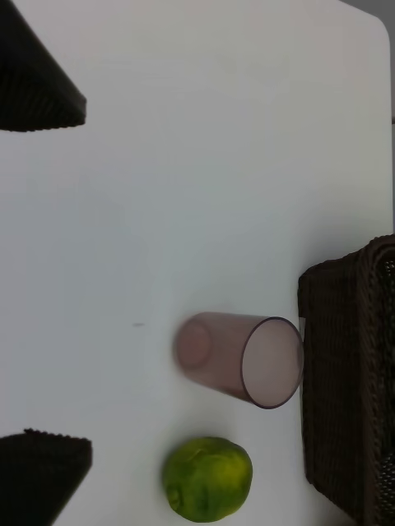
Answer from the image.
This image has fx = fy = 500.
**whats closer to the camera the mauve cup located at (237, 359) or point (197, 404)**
mauve cup located at (237, 359)

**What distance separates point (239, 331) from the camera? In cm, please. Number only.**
37.4

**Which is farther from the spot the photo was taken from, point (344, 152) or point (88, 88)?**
point (344, 152)

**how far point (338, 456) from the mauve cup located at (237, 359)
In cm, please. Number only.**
20.4

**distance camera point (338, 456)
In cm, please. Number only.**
48.6

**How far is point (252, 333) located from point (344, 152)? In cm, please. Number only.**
31.2

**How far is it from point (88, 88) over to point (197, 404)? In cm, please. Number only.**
28.5

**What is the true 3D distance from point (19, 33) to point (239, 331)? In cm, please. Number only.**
30.4

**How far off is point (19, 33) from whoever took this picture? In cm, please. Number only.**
9.0

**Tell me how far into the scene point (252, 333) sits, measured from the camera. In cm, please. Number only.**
36.2

